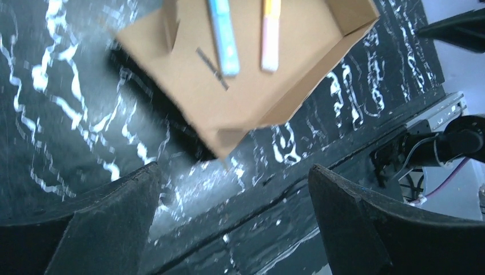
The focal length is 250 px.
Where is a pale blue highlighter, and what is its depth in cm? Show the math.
Position in the image: (227, 60)
Edges: (215, 39), (234, 35)
Apparent size = √((234 - 215)² + (39 - 35)²) = 19 px
Physical size ≈ 2.4 cm
Depth = focal length · physical size / apparent size = 250 · 2.4 / 19 = 31.6 cm
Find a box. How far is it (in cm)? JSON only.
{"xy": [227, 106], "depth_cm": 30.7}
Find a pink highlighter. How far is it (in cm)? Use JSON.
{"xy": [271, 45], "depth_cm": 33.4}
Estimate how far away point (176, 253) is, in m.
0.269
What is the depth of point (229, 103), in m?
0.309
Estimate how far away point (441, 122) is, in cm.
55.8
